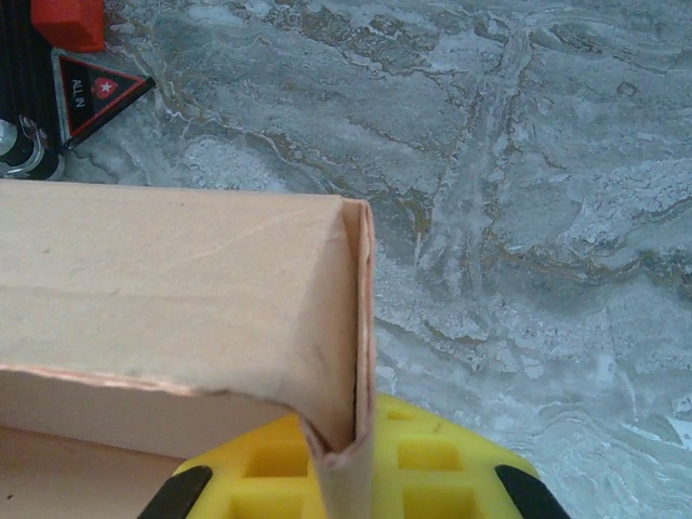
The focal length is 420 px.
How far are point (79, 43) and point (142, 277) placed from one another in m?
0.288

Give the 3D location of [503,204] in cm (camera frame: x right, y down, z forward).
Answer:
(10.3, -3.7, 27.9)

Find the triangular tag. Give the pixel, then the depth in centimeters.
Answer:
(92,91), 27.3 centimeters

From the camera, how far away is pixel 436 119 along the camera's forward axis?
28.7 centimetres

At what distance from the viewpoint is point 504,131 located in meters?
0.288

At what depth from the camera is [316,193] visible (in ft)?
0.905

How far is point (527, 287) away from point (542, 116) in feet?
0.395

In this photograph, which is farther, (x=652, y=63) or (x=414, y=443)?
(x=652, y=63)

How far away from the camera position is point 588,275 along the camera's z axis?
0.897ft

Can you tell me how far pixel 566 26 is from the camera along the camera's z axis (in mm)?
303

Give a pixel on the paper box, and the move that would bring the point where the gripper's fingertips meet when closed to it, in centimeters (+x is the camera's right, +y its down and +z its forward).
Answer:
[163, 281], offset (-3.1, -3.2, -2.4)

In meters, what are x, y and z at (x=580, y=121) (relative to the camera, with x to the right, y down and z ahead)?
(0.162, -0.096, 0.291)

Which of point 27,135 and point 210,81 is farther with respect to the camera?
point 210,81

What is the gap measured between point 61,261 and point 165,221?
20mm

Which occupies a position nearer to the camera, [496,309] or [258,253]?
[258,253]

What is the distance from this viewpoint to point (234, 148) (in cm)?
27.8

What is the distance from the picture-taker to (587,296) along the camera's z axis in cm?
27.1

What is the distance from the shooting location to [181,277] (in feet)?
0.230

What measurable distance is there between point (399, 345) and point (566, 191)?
0.153 meters
